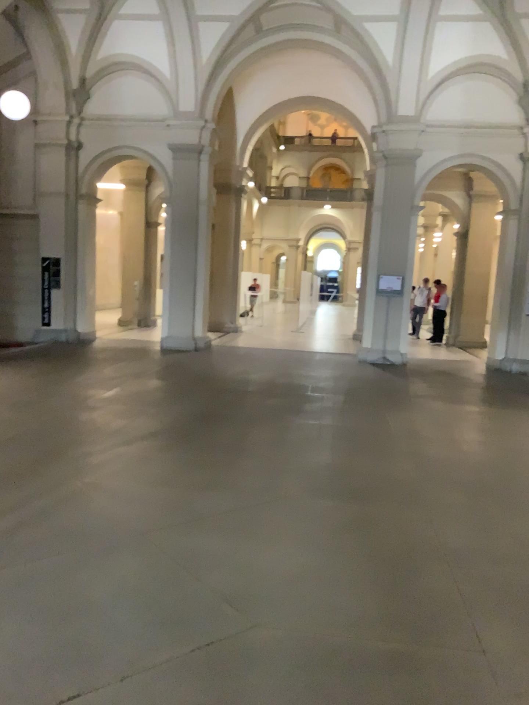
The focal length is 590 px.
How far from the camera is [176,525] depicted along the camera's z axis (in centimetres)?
373

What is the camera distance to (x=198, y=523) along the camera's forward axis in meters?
3.79

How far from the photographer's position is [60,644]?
8.24 ft

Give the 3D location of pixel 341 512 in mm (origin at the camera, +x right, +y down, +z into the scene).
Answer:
(541, 1159, 4098)

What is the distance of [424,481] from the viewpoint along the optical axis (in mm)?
4793

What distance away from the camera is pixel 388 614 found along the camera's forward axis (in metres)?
2.87

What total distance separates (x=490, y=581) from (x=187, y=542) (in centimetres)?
172

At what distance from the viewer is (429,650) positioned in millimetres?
2607

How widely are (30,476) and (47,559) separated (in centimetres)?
133

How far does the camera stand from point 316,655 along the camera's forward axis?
2.53 m

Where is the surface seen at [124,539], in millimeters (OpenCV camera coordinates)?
(-824, 1152, 3498)

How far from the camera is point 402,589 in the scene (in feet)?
10.2

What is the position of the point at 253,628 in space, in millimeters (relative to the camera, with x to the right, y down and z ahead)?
(-45, 1290, 2697)

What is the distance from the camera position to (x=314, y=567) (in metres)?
3.30
